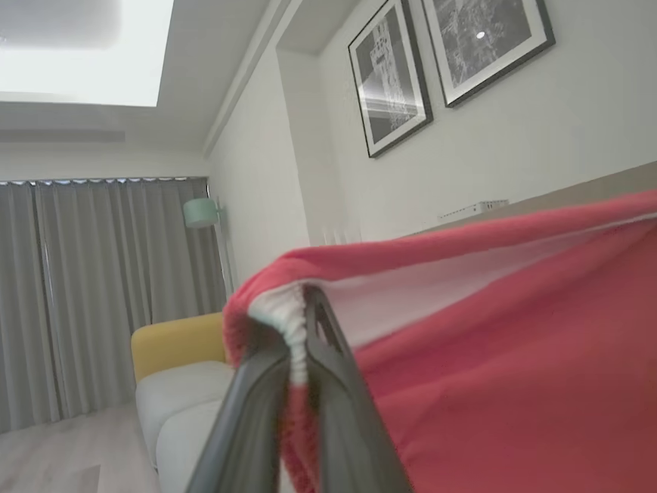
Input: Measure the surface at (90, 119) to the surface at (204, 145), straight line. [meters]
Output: approx. 1.048 meters
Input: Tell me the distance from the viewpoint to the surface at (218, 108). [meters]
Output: approx. 3.136 meters
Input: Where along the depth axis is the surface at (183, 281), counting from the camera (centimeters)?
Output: approx. 350.4 centimeters
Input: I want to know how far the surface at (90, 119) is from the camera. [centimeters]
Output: approx. 290.4 centimeters
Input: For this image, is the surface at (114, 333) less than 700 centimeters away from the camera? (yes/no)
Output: yes
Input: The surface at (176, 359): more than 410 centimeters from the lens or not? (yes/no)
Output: no
